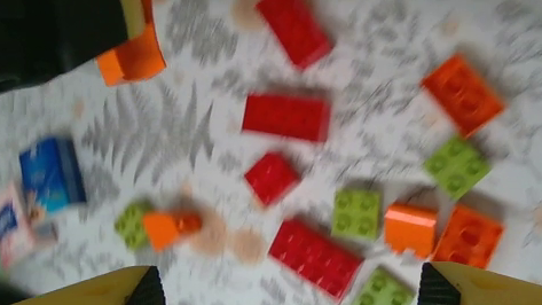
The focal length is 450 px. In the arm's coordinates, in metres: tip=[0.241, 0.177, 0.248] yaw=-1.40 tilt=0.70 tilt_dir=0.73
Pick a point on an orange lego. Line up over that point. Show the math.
Orange lego: at (455, 85)
Spot straight below the gripper: (421, 210)
Offset right in the picture: about 0.024 m
Offset up in the picture: about 0.080 m
Picture right, in the arm's axes = (cos(yaw), sin(yaw)) = (cos(-1.40), sin(-1.40)) = (0.170, -0.985)
Picture up, in the arm's axes = (-sin(yaw), cos(yaw)) = (0.985, 0.170)
Move = offset right * picture right + offset up * picture up = 0.024 * (0.170, -0.985) + 0.080 * (0.985, 0.170) = (0.083, -0.010) m
New position = tip + move = (0.241, 0.177) + (0.083, -0.010) = (0.324, 0.167) m
Distance to move = sqrt(0.083^2 + (-0.010)^2) = 0.084 m
Lined up before the move (within 0.02 m)? 0.084 >= 0.02, so no
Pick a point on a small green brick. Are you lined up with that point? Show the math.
Small green brick: at (383, 300)
Spot straight below the gripper: (421, 210)
Offset right in the picture: about -0.032 m
Offset up in the picture: about -0.063 m
Picture right, in the arm's axes = (cos(yaw), sin(yaw)) = (cos(-1.40), sin(-1.40)) = (0.170, -0.985)
Picture up, in the arm's axes = (-sin(yaw), cos(yaw)) = (0.985, 0.170)
Move = offset right * picture right + offset up * picture up = -0.032 * (0.170, -0.985) + (-0.063) * (0.985, 0.170) = (-0.067, 0.021) m
New position = tip + move = (0.241, 0.177) + (-0.067, 0.021) = (0.174, 0.198) m
Distance to move = sqrt((-0.067)^2 + 0.021^2) = 0.070 m
Lined up (within 0.02 m)? 0.070 >= 0.02, so no
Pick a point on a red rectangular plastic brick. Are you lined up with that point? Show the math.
Red rectangular plastic brick: at (301, 249)
Spot straight below the gripper: (421, 210)
Offset right in the picture: about -0.086 m
Offset up in the picture: about -0.030 m
Picture right, in the arm's axes = (cos(yaw), sin(yaw)) = (cos(-1.40), sin(-1.40)) = (0.170, -0.985)
Picture up, in the arm's axes = (-sin(yaw), cos(yaw)) = (0.985, 0.170)
Move = offset right * picture right + offset up * picture up = -0.086 * (0.170, -0.985) + (-0.030) * (0.985, 0.170) = (-0.044, 0.080) m
New position = tip + move = (0.241, 0.177) + (-0.044, 0.080) = (0.197, 0.257) m
Distance to move = sqrt((-0.044)^2 + 0.080^2) = 0.091 m
Lined up (within 0.02 m)? 0.091 >= 0.02, so no
